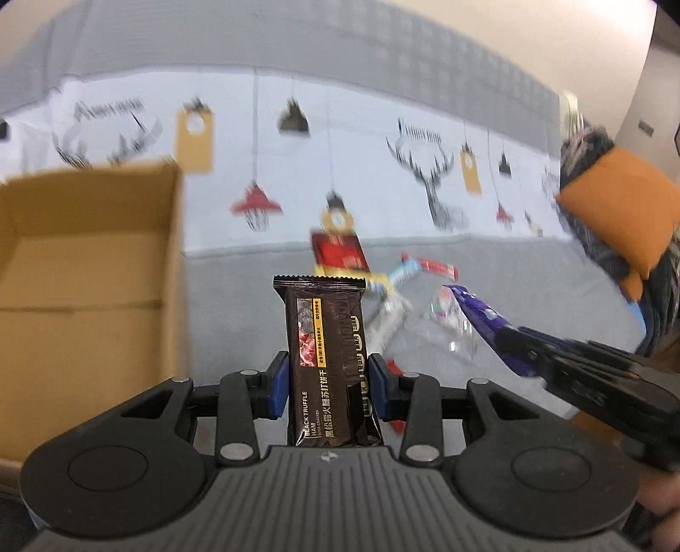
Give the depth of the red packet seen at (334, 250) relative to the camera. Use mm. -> around 483 mm
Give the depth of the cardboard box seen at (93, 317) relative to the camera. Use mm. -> around 269 mm
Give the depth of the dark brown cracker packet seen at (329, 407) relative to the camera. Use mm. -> around 126 mm
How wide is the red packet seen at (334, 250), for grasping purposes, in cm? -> around 8.0 cm
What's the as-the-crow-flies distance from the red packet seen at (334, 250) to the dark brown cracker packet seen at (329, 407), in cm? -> around 37.1 cm
